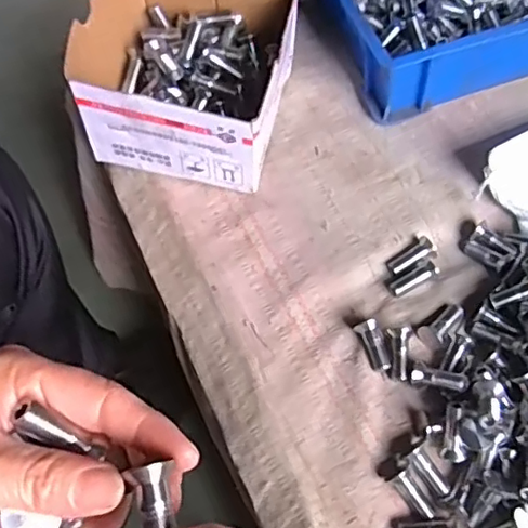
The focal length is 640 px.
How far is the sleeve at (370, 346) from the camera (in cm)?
43.8
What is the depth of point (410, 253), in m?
0.470
